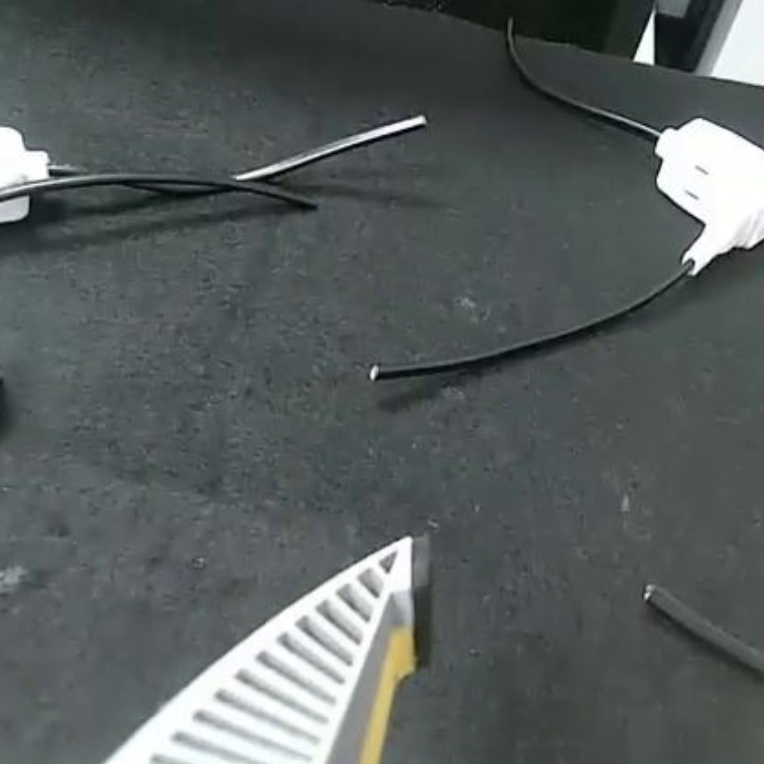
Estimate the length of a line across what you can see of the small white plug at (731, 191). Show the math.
Real span ≈ 5.3 cm
Endpoints: (705, 121), (752, 245)
Apparent span = √((752 - 705)² + (245 - 121)²) = 133 px
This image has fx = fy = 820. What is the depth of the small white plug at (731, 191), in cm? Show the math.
Distance = focal length × real span / apparent span = 820 × 5.3 / 133 = 32.7 cm
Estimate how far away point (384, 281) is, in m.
0.272
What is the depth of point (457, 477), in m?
0.228
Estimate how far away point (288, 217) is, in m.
0.283
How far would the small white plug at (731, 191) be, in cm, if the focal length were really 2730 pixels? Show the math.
Distance = focal length × real span / apparent span = 2730 × 5.3 / 133 = 108.8 cm
